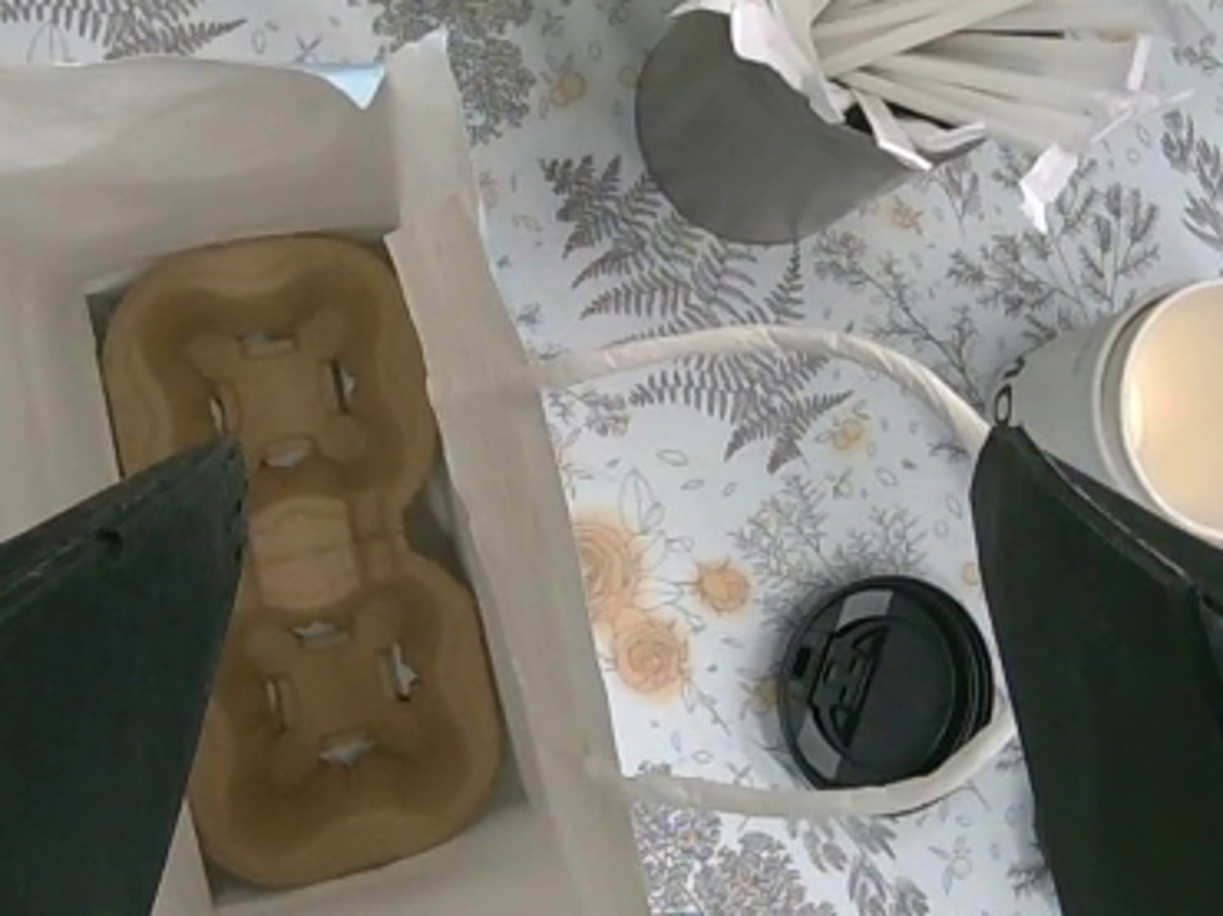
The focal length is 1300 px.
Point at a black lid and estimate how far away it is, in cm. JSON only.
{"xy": [890, 682], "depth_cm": 51.9}
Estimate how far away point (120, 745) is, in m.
0.111
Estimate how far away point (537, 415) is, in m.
0.247
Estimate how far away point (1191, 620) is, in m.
0.094
